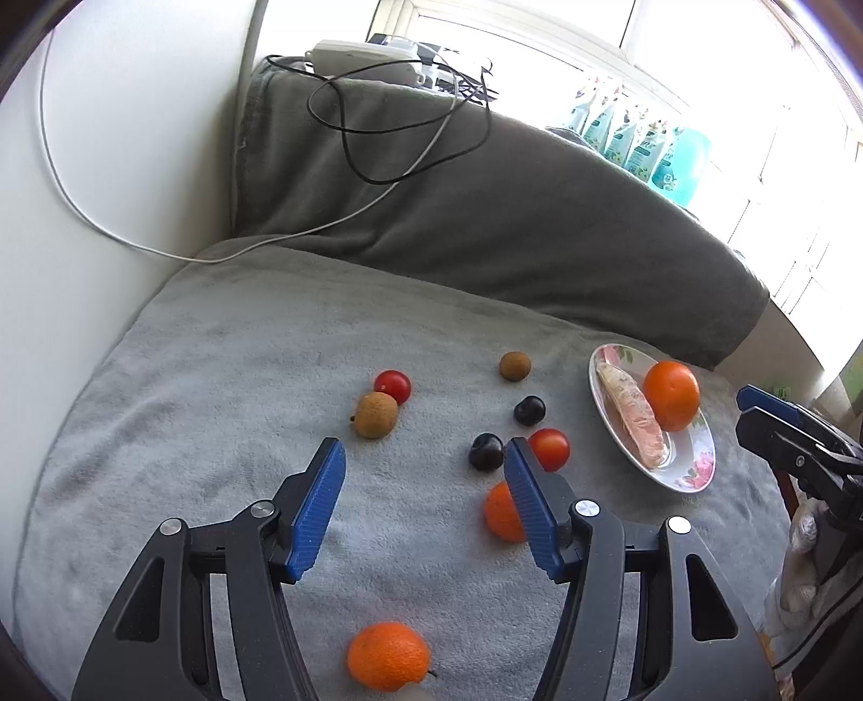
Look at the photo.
- width of the small brown fruit at column 376, row 414 more than 44mm? Return JSON.
- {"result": false}
- Measured against the floral plate at column 687, row 471, does the cherry tomato at column 549, row 444 sit left or right in the frame? Return JSON.
- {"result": "left"}
- Imagine someone sliding the small brown fruit at column 376, row 414 over to the cherry tomato at column 549, row 444. Right or left, in the image? Return JSON.
- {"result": "right"}
